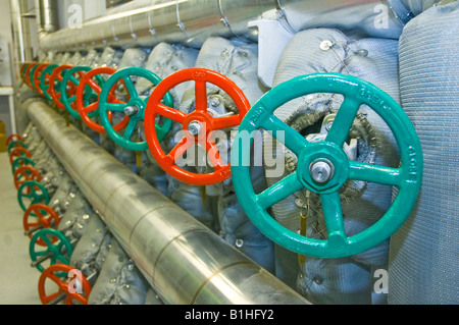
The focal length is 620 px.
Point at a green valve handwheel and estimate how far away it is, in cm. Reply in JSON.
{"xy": [327, 165], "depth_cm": 88.3}
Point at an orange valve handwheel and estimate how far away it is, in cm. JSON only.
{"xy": [193, 124], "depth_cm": 116.4}
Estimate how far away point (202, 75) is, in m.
1.15
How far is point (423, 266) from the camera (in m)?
0.94
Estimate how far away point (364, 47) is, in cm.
109.6
